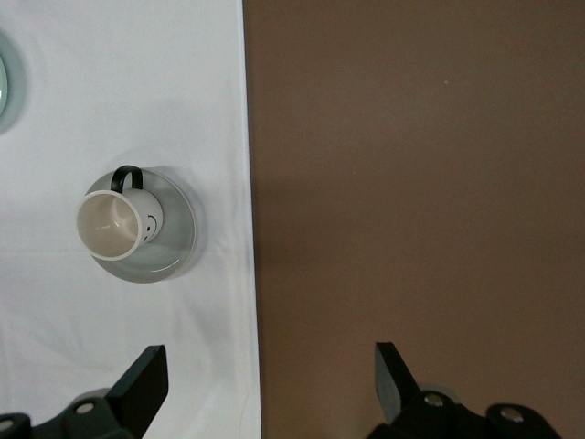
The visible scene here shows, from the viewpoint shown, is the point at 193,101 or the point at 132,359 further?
the point at 132,359

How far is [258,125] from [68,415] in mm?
463

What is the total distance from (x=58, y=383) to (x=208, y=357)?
0.962 ft

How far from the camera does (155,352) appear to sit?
0.139 meters

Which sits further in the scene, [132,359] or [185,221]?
[132,359]

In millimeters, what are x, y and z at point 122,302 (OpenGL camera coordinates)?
(-293, -138, -596)

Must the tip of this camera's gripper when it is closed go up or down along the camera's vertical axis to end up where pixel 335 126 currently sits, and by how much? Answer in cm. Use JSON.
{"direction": "up", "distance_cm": 19.6}

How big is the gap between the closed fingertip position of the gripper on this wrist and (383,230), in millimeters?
404

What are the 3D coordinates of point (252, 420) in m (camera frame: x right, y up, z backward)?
(-0.075, -0.353, -0.623)

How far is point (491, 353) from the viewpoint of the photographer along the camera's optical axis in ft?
1.855

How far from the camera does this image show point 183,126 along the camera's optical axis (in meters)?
0.528

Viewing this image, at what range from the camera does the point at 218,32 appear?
49.8 cm

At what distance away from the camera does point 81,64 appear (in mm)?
520

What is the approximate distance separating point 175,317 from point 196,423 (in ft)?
0.684

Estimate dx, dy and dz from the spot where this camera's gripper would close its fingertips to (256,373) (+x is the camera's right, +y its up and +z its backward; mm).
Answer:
(-55, -202, -440)

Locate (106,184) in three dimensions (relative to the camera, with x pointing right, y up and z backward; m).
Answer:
(-0.295, 0.057, -0.551)

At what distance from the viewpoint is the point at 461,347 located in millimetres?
567

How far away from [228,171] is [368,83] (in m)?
0.240

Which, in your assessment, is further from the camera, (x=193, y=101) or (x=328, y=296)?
(x=328, y=296)

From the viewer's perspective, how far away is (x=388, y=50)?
0.488 m

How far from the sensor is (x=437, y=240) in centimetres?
53.6

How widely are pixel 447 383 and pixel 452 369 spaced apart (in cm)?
2.8

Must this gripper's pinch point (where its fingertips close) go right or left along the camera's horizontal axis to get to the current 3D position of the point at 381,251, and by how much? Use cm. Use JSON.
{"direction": "right", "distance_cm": 14.4}

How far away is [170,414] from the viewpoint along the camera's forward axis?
63.4 cm

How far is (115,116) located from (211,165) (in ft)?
0.537
